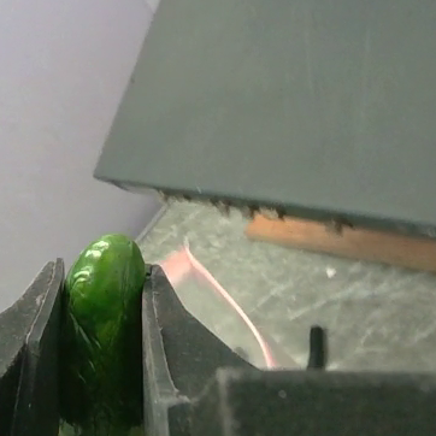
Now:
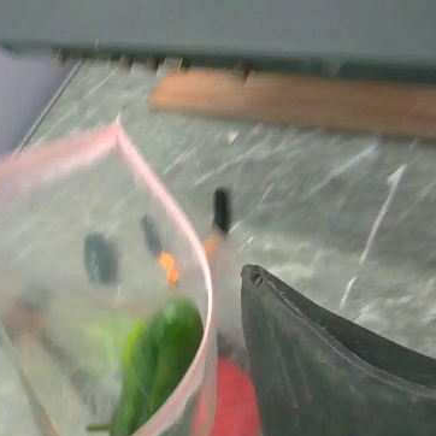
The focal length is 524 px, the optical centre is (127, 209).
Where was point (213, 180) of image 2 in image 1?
[310, 315]
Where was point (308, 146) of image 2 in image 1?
[413, 289]
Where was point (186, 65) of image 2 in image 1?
[281, 214]
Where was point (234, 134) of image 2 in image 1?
[332, 270]
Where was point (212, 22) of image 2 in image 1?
[307, 180]
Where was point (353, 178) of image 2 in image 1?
out of view
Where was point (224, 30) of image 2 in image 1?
[319, 189]
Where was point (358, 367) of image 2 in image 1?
on the gripper
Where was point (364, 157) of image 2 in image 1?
out of view
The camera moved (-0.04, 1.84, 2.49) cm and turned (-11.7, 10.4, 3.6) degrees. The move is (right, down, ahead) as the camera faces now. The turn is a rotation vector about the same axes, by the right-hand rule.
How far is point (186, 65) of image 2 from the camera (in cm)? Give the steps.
In image 1: (281, 214)
Lens distortion: small
Corrected for the turn = (281, 214) rotated by (11.7, -10.4, -3.6) degrees = (180, 101)
Disparity in y = 101 - 65 = 36 px
Pixels from centre = 101 - 209 = -108 px
Depth = (focal length × move down - pixels from centre × move ahead) / disparity = (524 × 1.84 - (-108) × 2.49) / 36 = (964.16 - (-268.92)) / 36 = 1233.08 / 36 = 34.3 cm
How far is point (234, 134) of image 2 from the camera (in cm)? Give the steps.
In image 1: (332, 270)
Lens distortion: small
Corrected for the turn = (332, 270) rotated by (11.7, -10.4, -3.6) degrees = (228, 153)
Disparity in y = 153 - 134 = 19 px
Pixels from centre = 153 - 209 = -56 px
Depth = (focal length × move down - pixels from centre × move ahead) / disparity = (524 × 1.84 - (-56) × 2.49) / 19 = (964.16 - (-139.44)) / 19 = 1103.6 / 19 = 58.1 cm
